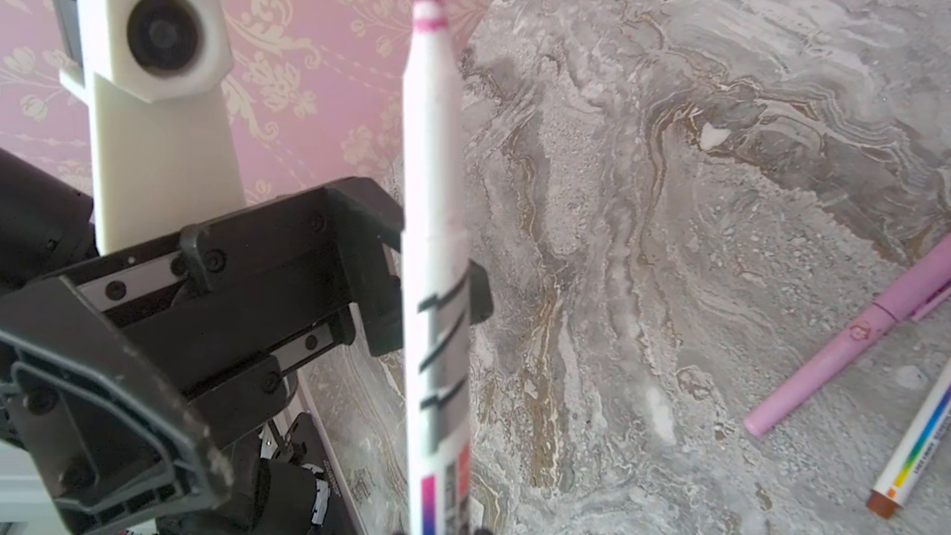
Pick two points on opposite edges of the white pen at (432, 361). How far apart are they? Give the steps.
True size ≈ 1.0 cm
Edges: (404, 362), (468, 360)
Size in the image = √((468 − 404)² + (362 − 360)²) = 64 px
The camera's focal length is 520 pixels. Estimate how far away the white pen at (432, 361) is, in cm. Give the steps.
Depth = focal length × true size / size in the image = 520 × 1.0 / 64 = 8.1 cm
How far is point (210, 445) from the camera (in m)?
0.102
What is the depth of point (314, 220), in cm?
19.6
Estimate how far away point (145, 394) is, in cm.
10.8
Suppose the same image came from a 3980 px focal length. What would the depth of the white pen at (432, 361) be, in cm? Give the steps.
Depth = focal length × true size / size in the image = 3980 × 1.0 / 64 = 62.2 cm
